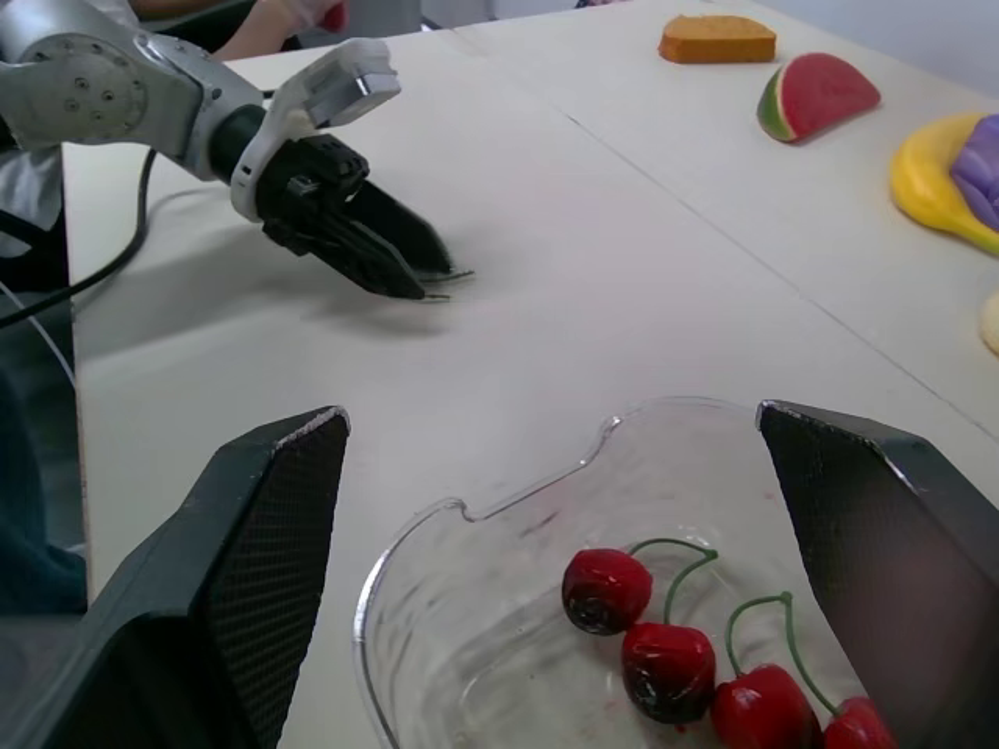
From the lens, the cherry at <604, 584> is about 20.7 cm away.
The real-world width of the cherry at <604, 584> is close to 3.0 cm.
